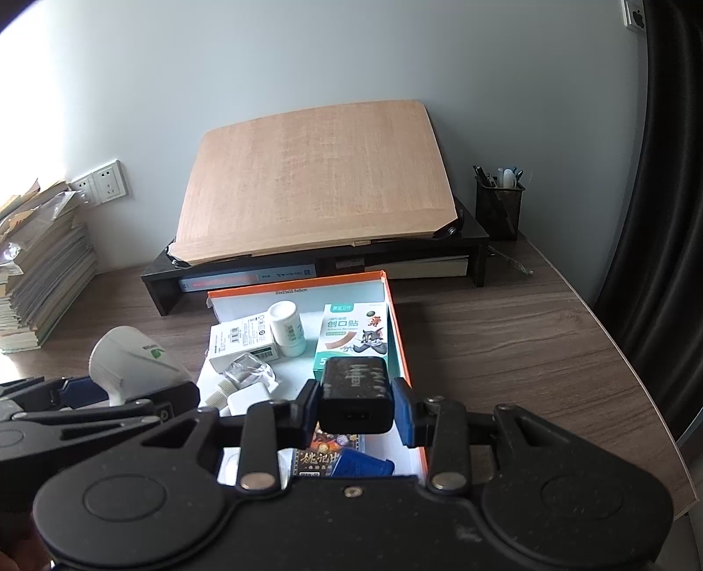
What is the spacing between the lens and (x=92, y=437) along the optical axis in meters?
0.076

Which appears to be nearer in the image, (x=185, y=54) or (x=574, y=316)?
(x=574, y=316)

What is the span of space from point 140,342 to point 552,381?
35.5cm

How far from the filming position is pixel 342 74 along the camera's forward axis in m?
0.438

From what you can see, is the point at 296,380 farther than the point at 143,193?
No

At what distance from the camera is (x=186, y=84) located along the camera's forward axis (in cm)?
42.6

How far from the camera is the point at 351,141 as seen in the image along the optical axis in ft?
1.442

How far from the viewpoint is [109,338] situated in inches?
5.82

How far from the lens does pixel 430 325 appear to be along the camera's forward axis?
1.241 feet

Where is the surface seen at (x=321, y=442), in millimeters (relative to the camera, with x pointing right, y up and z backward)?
(-26, -108, -247)

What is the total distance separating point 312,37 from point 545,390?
593 millimetres

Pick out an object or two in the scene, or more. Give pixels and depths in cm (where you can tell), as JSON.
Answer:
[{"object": "clear bottle", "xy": [248, 374]}, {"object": "white carton", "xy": [240, 341], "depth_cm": 34.6}, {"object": "black power adapter", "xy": [356, 393], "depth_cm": 12.7}, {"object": "mesh pen cup", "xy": [499, 207]}]

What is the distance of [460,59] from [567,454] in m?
0.589

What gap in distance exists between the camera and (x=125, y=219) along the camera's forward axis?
57.5 cm

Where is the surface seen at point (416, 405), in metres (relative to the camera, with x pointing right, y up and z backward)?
(0.021, -0.032, -0.103)

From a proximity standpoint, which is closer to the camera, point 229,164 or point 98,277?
point 229,164

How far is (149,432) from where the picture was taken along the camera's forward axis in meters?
0.069

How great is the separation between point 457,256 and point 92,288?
762 mm
